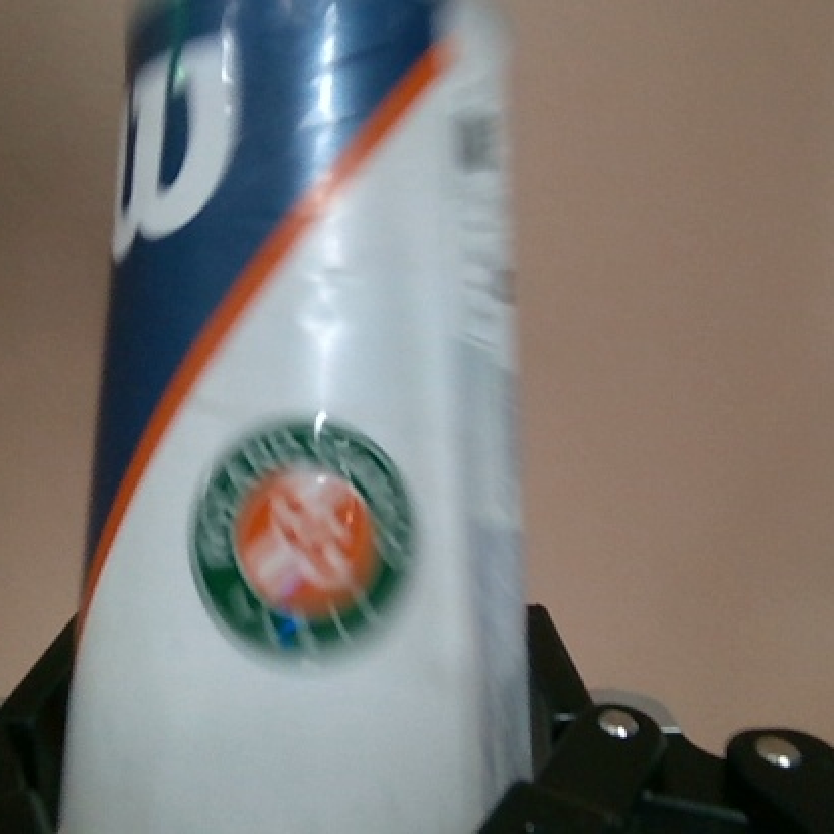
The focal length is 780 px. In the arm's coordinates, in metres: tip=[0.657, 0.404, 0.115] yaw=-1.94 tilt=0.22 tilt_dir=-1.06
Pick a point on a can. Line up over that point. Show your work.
Can: pixel (303, 663)
Where the gripper would land: (312, 637)
Error right in the picture ≈ -0.006 m
Error up in the picture ≈ 0.017 m, after correcting for the viewing angle (in raw pixels, the point is below the landing spot)
Picture right, in the arm's axes = (cos(yaw), sin(yaw)) = (cos(-1.94), sin(-1.94)) = (-0.361, -0.933)
Picture up, in the arm's axes = (-sin(yaw), cos(yaw)) = (0.933, -0.361)
Move = error right × picture right + error up × picture up = -0.006 × (-0.361, -0.933) + 0.017 × (0.933, -0.361) = (0.018, -0.001) m
New position = tip + move = (0.657, 0.404) + (0.018, -0.001) = (0.675, 0.403) m
Length of the move = √(0.018² + (-0.001)²) = 0.018 m
Lined up already (within 0.02 m)? 0.018 < 0.02, so yes
